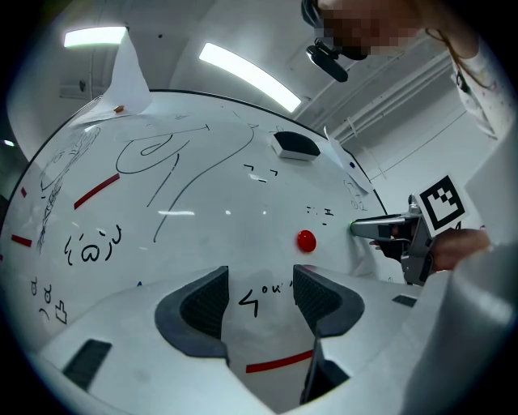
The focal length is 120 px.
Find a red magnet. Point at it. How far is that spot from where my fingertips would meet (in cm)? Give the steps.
Where the fingertips would meet: pixel (269, 263), depth ≈ 11.0 cm
Red magnet: pixel (306, 241), depth ≈ 15.2 cm
Ahead = object depth - fingertip depth = 15.2 - 11.0 = 4.2 cm
Right of the fingertips ≈ 5.2 cm
Down from the fingertips ≈ -0.8 cm
Distance = √(ahead² + right² + down²) = √(4.2² + 5.2² + (-0.8)²) = 6.7 cm
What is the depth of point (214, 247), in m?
0.12
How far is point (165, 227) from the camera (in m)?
0.11
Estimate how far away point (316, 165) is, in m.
0.29
